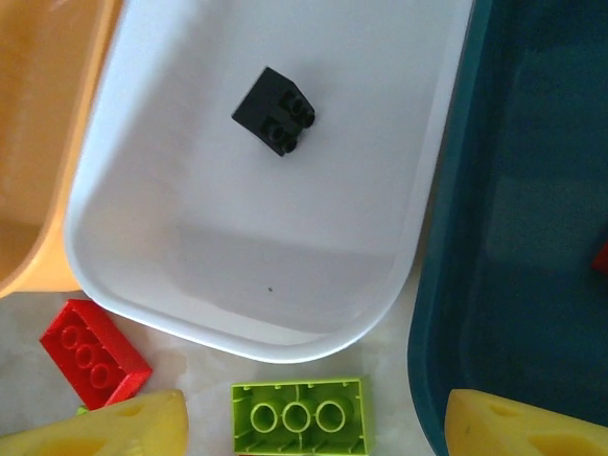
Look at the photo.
Operator: In a mirror-image copy of this photo, is the small black lego near x=274, y=110 to the right or left of the red lego near x=103, y=368?
Robot: Left.
Operator: Were this image turned on its side counterclockwise, would the red lego near x=103, y=368 be shown above or below the green brick near x=299, y=417?
Robot: Below.
